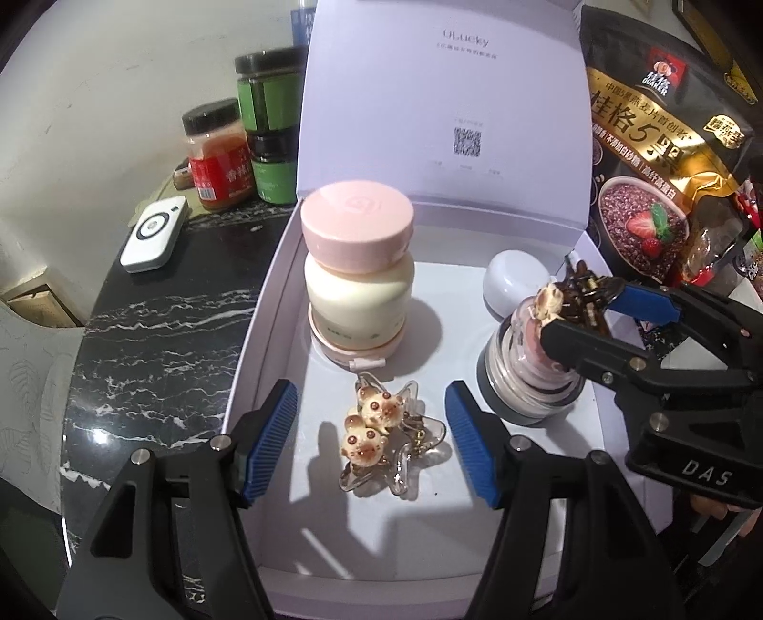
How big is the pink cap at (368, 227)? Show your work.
Physical size ~ 4.5 cm
Edge pixels: (302, 227), (412, 227)
Apparent size = 412 - 302 = 110 px
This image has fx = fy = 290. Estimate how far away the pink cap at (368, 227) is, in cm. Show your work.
Depth = focal length * physical size / apparent size = 290 * 4.5 / 110 = 11.9 cm
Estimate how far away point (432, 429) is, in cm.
14.7
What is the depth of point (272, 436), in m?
0.086
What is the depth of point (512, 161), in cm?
17.0
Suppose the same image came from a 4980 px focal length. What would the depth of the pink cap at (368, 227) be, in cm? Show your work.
Depth = focal length * physical size / apparent size = 4980 * 4.5 / 110 = 203.7 cm
